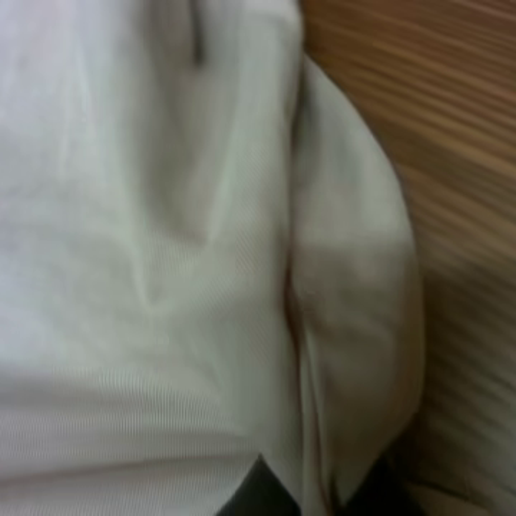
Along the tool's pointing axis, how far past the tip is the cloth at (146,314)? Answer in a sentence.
Along where the gripper points, the separation between its tips and the cloth at (146,314) is 2.4 centimeters.
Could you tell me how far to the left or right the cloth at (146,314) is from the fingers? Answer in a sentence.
Centering the tool tip on the cloth at (146,314) calls for a sideways translation of 4.3 centimeters to the left.
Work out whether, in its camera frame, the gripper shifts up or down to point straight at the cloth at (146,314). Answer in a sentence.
To point right at the cloth at (146,314), the image-frame shift for the gripper is up.
